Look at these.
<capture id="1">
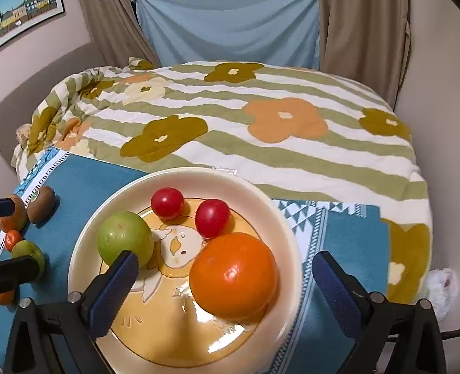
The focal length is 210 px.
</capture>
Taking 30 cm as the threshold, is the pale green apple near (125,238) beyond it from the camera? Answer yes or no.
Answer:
No.
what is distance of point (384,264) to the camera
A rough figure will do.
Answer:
14 cm.
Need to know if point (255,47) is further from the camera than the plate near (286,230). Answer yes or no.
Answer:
Yes.
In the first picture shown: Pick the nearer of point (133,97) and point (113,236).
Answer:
Point (113,236).
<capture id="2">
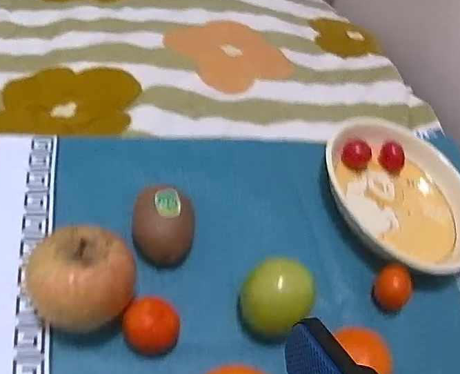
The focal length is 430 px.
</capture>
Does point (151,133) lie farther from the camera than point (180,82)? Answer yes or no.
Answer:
No.
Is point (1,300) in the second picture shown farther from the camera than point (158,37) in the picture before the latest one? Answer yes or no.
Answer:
No.
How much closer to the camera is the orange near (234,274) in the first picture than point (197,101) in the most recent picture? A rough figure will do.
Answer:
68 cm.
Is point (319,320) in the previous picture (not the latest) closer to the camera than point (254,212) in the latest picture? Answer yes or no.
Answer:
Yes.
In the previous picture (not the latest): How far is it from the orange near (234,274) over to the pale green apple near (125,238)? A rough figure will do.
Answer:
9 cm.
